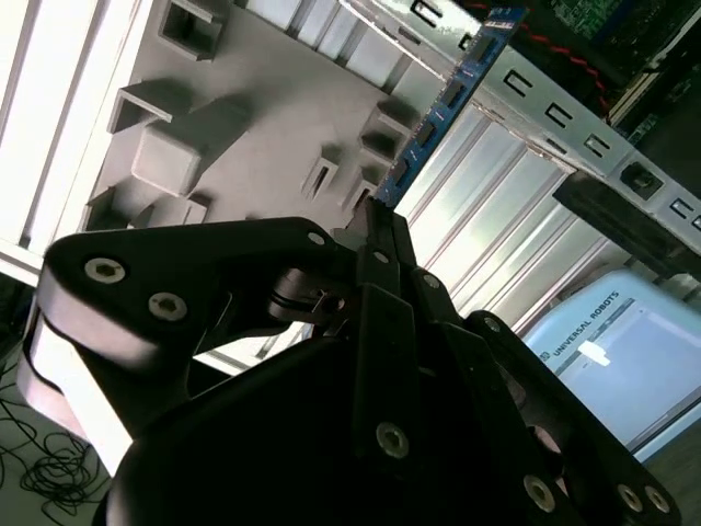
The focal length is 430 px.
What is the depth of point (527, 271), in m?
0.400
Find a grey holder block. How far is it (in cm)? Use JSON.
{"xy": [164, 99], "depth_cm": 30.5}
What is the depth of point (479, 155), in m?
0.349
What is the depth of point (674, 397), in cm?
45.1
